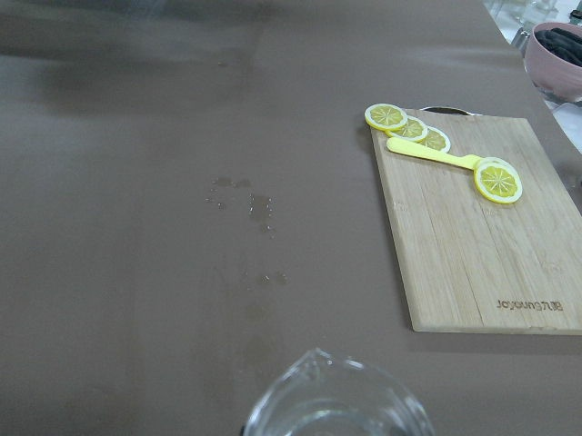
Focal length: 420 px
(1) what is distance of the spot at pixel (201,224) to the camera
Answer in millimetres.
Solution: 450 millimetres
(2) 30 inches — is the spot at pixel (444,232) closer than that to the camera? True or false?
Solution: True
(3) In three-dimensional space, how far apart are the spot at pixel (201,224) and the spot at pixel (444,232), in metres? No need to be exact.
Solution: 0.27 metres
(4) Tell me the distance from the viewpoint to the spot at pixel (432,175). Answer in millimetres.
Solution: 518 millimetres
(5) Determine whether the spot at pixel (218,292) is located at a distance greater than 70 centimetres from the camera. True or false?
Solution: False
